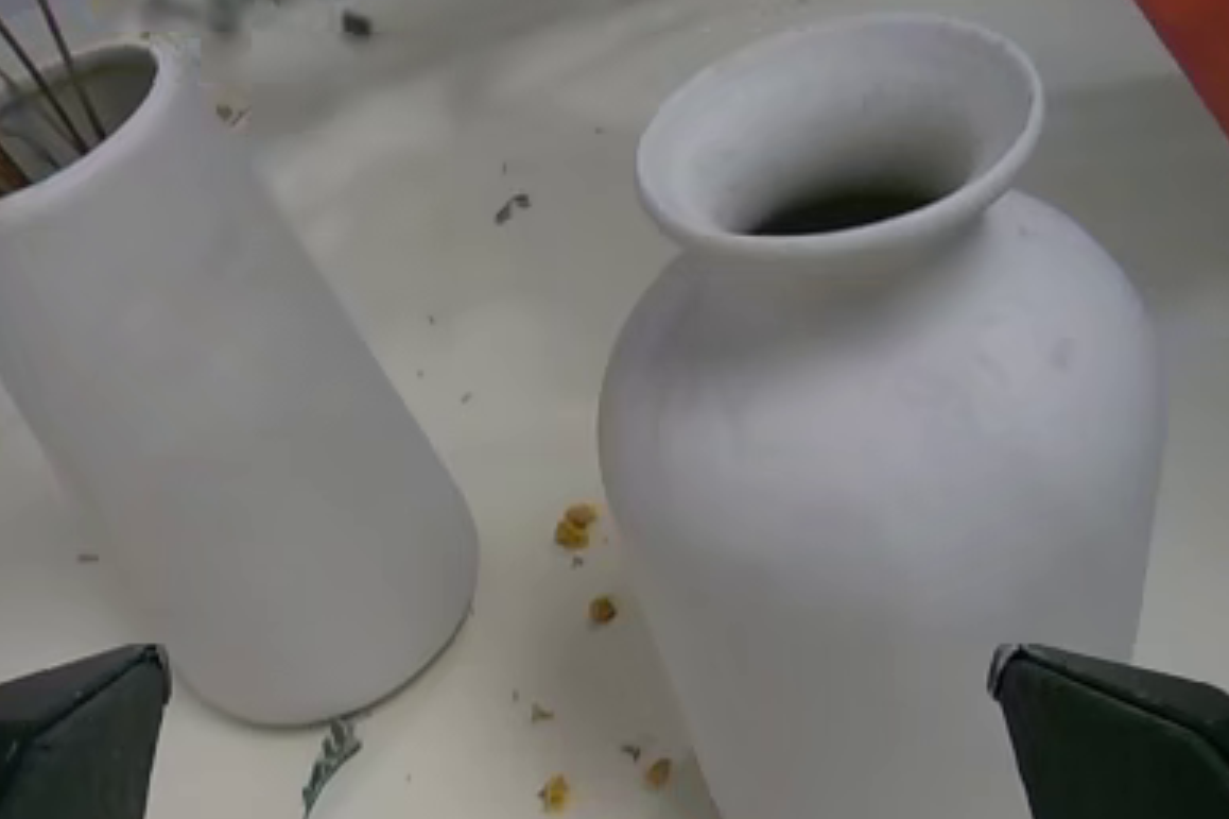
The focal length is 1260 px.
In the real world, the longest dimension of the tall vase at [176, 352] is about 0.14 m.
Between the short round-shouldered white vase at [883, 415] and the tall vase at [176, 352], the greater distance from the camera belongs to the tall vase.
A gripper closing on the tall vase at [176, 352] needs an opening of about 0.06 m.
